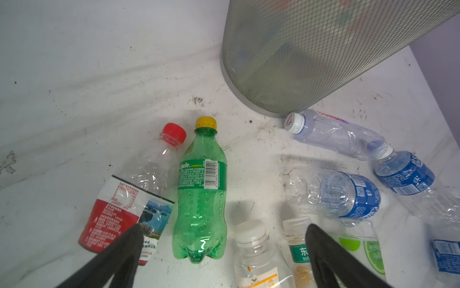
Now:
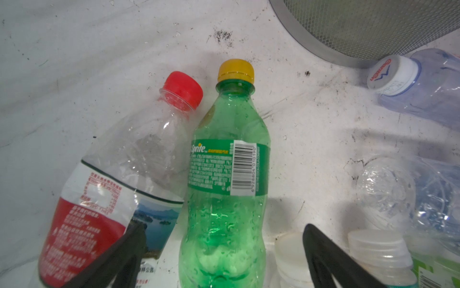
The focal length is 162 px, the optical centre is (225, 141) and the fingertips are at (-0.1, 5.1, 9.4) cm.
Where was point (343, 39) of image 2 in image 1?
[266, 104]
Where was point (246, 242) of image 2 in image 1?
[214, 218]
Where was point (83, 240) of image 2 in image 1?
[114, 224]
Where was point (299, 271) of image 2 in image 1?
[247, 237]
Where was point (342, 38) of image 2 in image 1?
[266, 103]
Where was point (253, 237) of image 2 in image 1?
[219, 216]
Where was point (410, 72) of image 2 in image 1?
[300, 121]
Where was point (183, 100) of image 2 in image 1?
[175, 139]
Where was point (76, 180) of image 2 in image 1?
[108, 188]
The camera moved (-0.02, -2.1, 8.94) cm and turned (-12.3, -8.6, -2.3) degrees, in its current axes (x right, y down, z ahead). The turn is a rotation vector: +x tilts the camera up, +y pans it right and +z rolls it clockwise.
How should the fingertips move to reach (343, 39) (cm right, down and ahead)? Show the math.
Match in image 1: (266, 104)
Lens distortion: small
Corrected for the turn = (266, 104) rotated by (12.3, 8.6, 2.3) degrees = (300, 64)
Shift in x = 300 - 343 = -43 px
Pixels from centre = 300 - 225 = 75 px
Depth = (focal length * move right - pixels from centre * move ahead) / shift = (162 * (-0.02) - 75 * 8.94) / (-43) = (-3.24 - 670.5) / (-43) = -673.74 / (-43) = 15.7 cm
Right of the camera ~ 11.4 cm
Down from the camera ~ -9.3 cm
Offset = (right, down, depth) - fingertips = (11.4, -9.3, 15.7) - (-0.1, 5.1, 9.4) = (11.5, -14.4, 6.3) cm
Between the fingers? no
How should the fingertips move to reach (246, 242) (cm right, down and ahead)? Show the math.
Match in image 1: (214, 218)
Lens distortion: small
Corrected for the turn = (214, 218) rotated by (12.3, 8.6, 2.3) degrees = (236, 179)
Shift in y = 179 - 242 = -63 px
Pixels from centre = 179 - 141 = 38 px
Depth = (focal length * move down - pixels from centre * move ahead) / shift = (162 * (-2.1) - 38 * 8.94) / (-63) = (-340.2 - 339.72) / (-63) = -679.92 / (-63) = 10.8 cm
Right of the camera ~ 1.4 cm
Down from the camera ~ 6.3 cm
Offset = (right, down, depth) - fingertips = (1.4, 6.3, 10.8) - (-0.1, 5.1, 9.4) = (1.5, 1.2, 1.4) cm
Between the fingers? maybe
